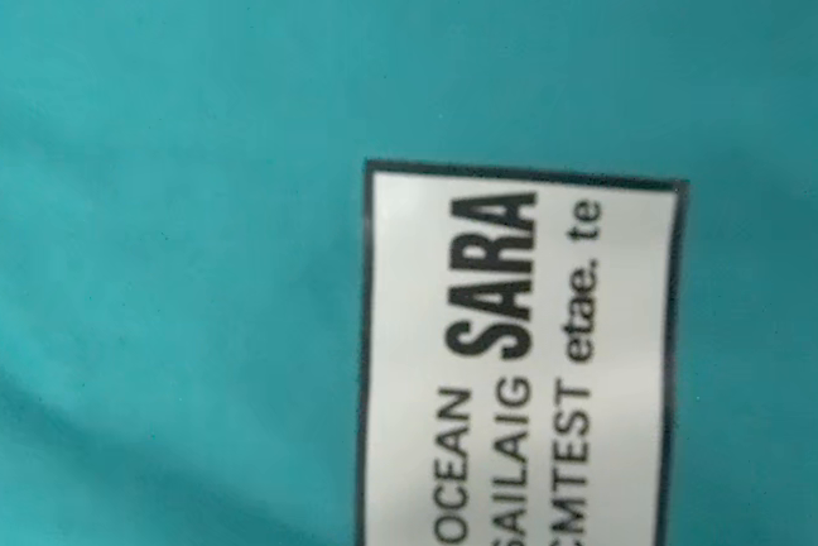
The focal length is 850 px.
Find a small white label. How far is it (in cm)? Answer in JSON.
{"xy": [518, 267], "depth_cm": 9.3}
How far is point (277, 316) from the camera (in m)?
0.10
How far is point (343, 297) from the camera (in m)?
0.10
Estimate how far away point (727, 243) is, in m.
0.09
